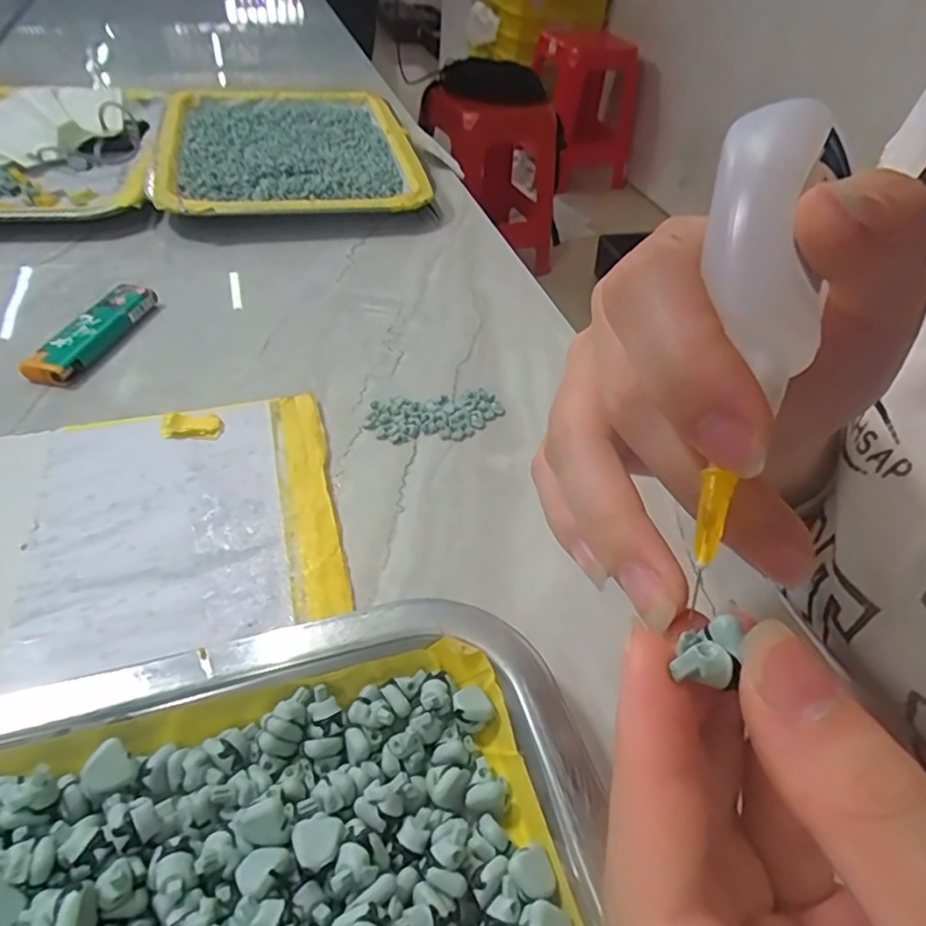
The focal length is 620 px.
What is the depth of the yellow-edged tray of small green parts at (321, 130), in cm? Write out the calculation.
Edge pixels: (145, 186), (432, 186)
Actual size ~ 23.2 cm
Size in pixels = 432 - 145 = 287 px
Depth = focal length * actual size / size in pixels = 620 * 23.2 / 287 = 50.1 cm
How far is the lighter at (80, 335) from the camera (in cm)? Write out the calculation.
Edge pixels: (34, 383), (151, 289)
Actual size ~ 7.7 cm
Size in pixels = sqrt((151 - 34)**2 + (383 - 289)**2) = 150 px
Depth = focal length * actual size / size in pixels = 620 * 7.7 / 150 = 31.8 cm
